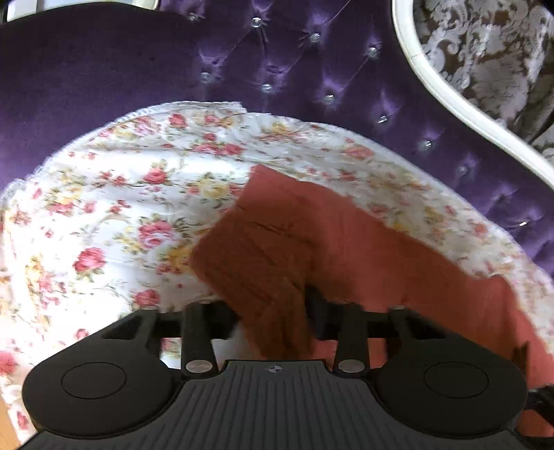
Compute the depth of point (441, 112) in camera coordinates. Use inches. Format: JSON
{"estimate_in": 14.1}
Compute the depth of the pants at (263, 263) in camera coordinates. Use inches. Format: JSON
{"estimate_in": 5.6}
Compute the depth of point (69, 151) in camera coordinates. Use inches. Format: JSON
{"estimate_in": 7.7}
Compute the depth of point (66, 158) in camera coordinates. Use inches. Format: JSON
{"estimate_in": 7.6}
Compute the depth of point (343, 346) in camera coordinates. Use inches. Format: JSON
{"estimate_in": 2.6}
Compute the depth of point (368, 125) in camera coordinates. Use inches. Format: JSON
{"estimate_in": 16.2}
